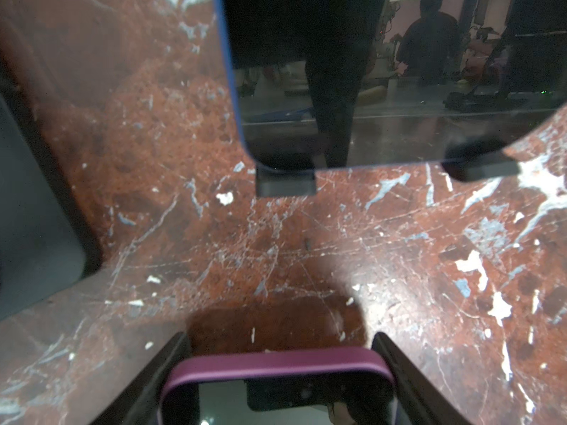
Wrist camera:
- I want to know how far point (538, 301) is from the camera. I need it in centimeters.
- It's 10.6 centimeters away.
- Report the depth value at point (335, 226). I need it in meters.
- The camera is 0.098 meters from point (335, 226).
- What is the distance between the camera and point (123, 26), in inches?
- About 3.5 inches from the camera.
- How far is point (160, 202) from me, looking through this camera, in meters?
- Around 0.094 meters.
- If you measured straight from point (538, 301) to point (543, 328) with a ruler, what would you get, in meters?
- About 0.012 meters, straight-line.
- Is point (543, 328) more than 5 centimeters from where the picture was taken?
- yes
